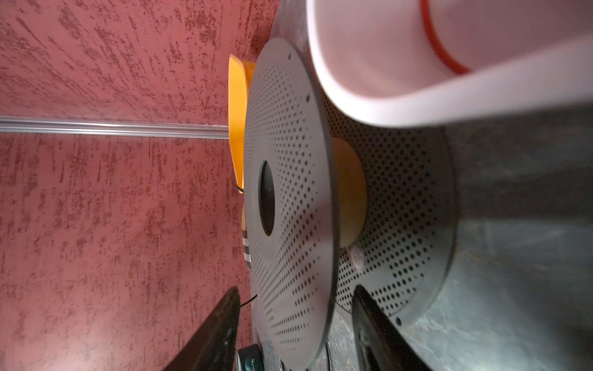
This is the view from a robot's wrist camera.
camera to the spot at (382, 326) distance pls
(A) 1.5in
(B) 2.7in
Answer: (B) 2.7in
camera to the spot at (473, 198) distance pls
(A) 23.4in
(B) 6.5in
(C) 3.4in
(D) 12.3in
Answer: (C) 3.4in
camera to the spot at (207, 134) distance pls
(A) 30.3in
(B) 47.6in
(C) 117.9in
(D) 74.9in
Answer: (A) 30.3in
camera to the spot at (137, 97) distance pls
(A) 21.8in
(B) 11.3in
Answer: (A) 21.8in
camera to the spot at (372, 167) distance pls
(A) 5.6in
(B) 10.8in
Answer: (A) 5.6in
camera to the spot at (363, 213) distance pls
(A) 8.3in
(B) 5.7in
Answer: (B) 5.7in
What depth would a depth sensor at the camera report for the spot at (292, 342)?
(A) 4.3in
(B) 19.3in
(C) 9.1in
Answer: (A) 4.3in
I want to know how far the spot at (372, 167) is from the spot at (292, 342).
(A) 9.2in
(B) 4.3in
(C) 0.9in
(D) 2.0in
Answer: (B) 4.3in
